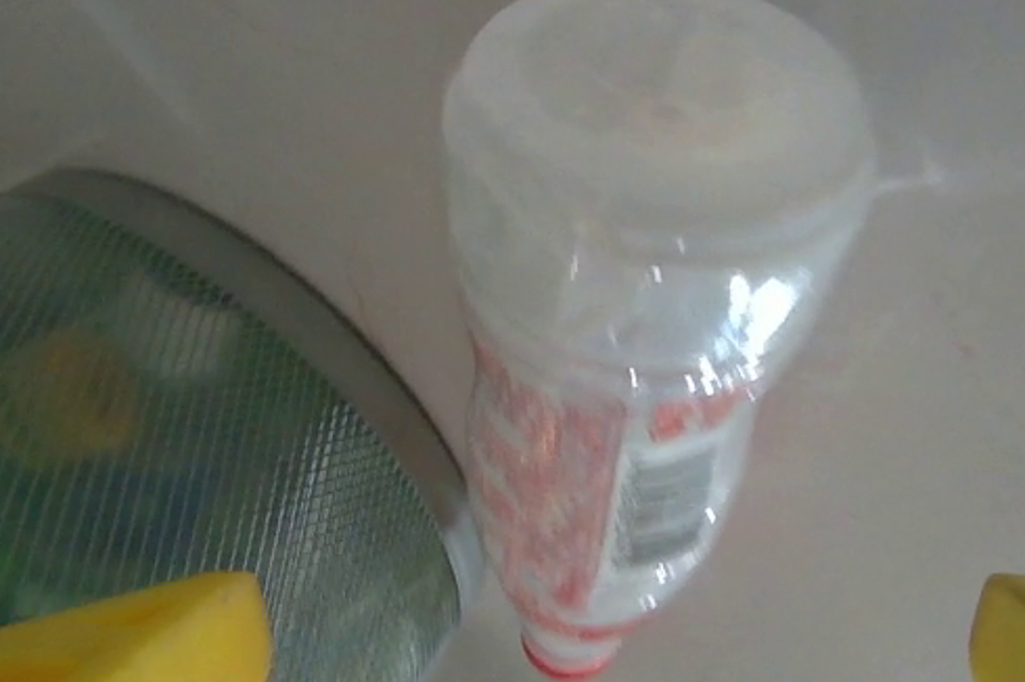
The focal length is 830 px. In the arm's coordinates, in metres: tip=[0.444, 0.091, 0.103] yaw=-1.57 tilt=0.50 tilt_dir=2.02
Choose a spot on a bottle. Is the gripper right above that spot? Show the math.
Bottle: at (662, 143)
Going straight down, the gripper lands at: (719, 434)
Offset right in the image ≈ -0.010 m
Offset up in the image ≈ 0.043 m
Image right, in the arm's axes = (cos(yaw), sin(yaw)) = (cos(-1.57), sin(-1.57)) = (0.001, -1.000)
Image up, in the arm's axes = (-sin(yaw), cos(yaw)) = (1.000, 0.001)
Move = offset right × image right + offset up × image up = -0.010 × (0.001, -1.000) + 0.043 × (1.000, 0.001) = (0.043, 0.010) m
Goal = tip + move = (0.444, 0.091) + (0.043, 0.010) = (0.487, 0.101) m
Length of the move = √(0.043² + 0.010²) = 0.044 m
Lined up (within 0.02 m)? 0.044 ≥ 0.02, so no
